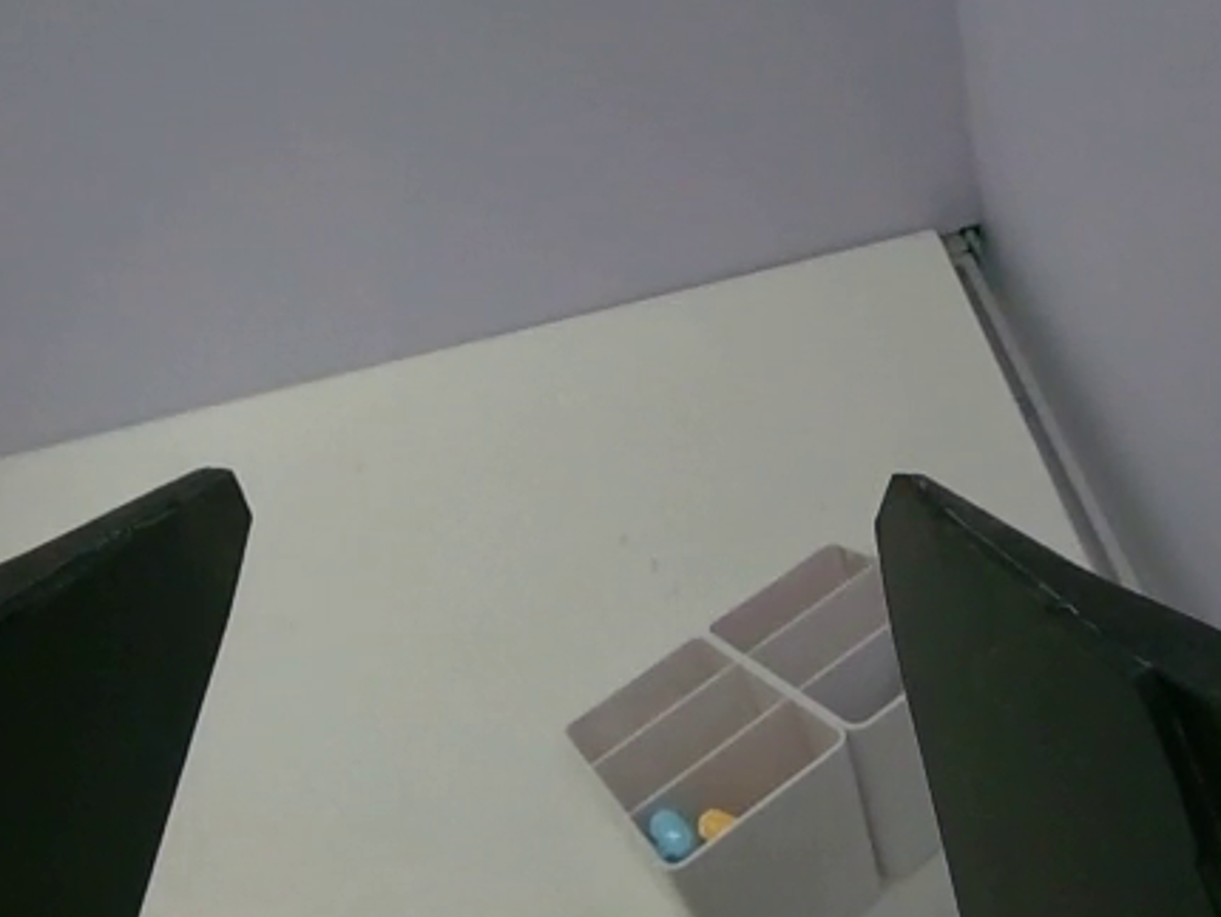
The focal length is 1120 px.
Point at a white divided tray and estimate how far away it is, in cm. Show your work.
Position in the image: (779, 728)
Opposite edges: (710, 643), (879, 885)
Size in the image = √((879 − 710)² + (885 − 643)²) = 295 px
True size ≈ 14.4 cm
Distance from the camera = focal length × true size ÷ size in the image = 1120 × 14.4 ÷ 295 = 54.7 cm
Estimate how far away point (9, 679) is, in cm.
9.2
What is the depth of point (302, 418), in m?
1.03
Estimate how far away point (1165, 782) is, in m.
0.07
